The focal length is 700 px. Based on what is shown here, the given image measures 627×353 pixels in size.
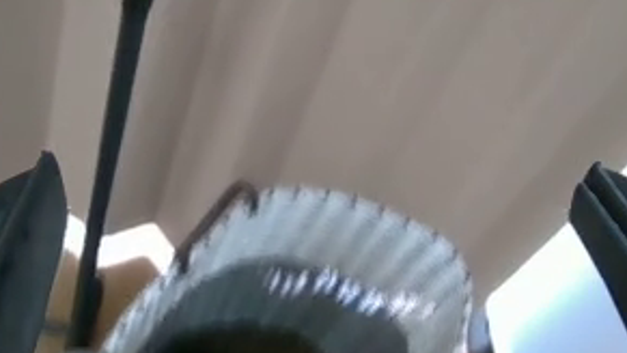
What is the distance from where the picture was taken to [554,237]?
1158 millimetres

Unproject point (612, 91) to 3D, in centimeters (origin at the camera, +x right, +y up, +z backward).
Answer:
(44.5, 12.5, -107.1)

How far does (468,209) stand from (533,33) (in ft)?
1.207

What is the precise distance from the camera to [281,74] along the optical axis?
1019mm

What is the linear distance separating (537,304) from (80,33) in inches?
32.60

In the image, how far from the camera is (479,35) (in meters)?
1.008

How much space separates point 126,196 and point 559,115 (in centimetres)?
72.2

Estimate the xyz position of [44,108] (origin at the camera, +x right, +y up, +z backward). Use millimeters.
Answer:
(-395, 99, -1013)

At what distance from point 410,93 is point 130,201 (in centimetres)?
50.7

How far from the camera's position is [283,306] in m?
1.070

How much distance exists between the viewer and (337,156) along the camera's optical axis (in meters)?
1.162

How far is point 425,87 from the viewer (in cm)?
107.4

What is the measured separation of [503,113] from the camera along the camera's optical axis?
3.735 feet

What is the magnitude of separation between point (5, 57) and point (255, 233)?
1.364 feet

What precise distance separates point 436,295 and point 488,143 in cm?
35.7

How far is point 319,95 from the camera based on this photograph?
106.3cm

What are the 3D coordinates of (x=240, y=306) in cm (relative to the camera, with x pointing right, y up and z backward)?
(-11.0, -19.9, -104.7)

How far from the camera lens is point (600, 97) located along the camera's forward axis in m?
1.088
